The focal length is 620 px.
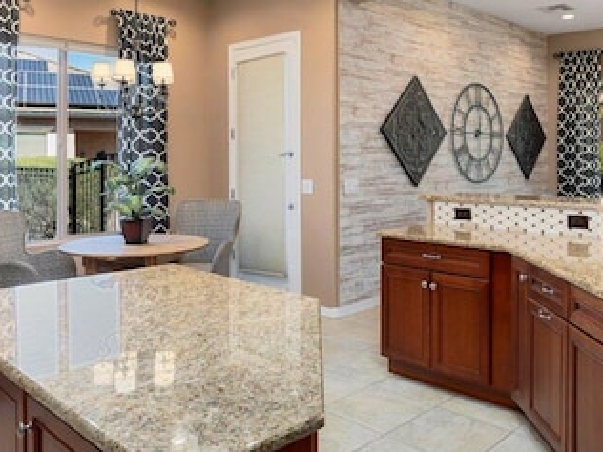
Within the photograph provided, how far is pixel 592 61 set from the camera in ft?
23.5

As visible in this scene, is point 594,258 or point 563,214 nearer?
point 594,258

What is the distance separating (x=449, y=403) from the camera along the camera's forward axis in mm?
3451

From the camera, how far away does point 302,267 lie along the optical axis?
17.4ft

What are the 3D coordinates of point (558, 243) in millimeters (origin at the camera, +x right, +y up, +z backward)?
(1387, -88, -3283)

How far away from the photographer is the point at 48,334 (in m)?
1.68

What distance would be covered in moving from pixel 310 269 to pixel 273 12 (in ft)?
7.46

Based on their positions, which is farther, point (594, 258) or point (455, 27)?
point (455, 27)

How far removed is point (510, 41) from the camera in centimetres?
698

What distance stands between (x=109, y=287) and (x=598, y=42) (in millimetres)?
6968

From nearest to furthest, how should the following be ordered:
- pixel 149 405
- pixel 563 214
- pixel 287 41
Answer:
pixel 149 405 < pixel 563 214 < pixel 287 41

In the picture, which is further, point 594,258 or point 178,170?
point 178,170

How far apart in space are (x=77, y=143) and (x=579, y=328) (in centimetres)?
434

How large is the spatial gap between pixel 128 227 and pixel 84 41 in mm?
2004

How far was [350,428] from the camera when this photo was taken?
124 inches

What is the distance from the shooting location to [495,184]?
6.94 metres

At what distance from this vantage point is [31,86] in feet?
16.5

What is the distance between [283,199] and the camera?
5450mm

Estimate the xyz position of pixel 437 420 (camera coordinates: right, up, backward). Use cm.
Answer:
(71, -99, -323)

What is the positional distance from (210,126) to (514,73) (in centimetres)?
365

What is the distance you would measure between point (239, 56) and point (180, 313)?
4167 mm

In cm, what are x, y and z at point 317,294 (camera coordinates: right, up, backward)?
(14, -56, -520)

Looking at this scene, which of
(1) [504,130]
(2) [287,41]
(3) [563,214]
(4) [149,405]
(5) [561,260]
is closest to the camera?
(4) [149,405]
